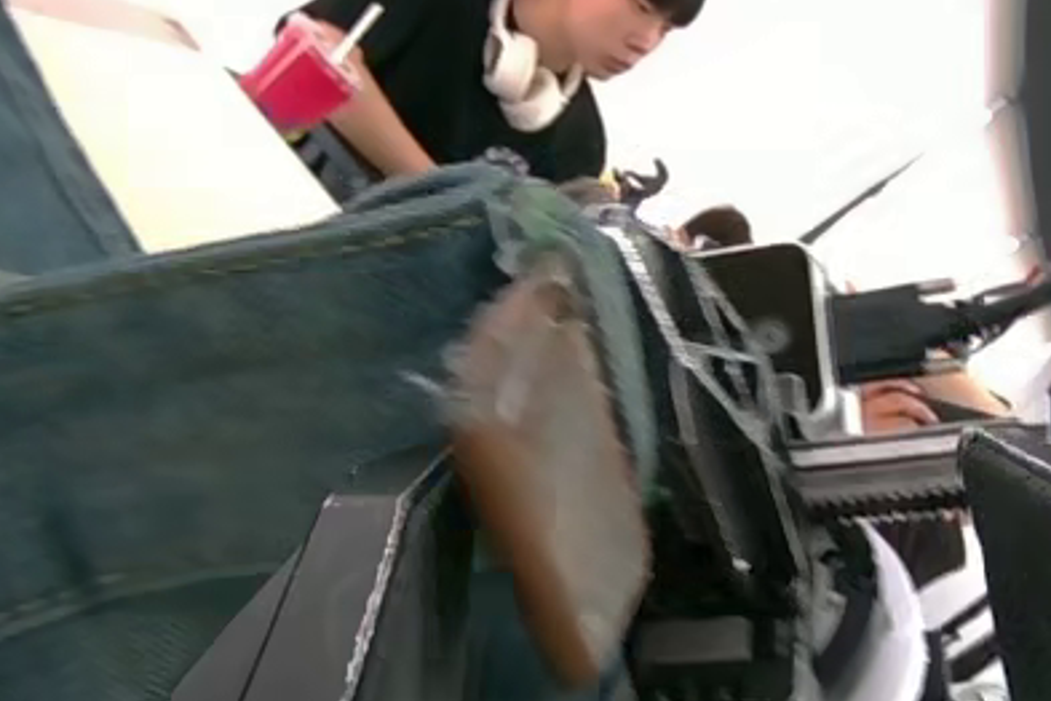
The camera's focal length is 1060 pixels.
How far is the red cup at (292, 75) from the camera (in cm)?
85.0
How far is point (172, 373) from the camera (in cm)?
11.0
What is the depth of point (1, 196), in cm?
31.0
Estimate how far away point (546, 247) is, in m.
0.101
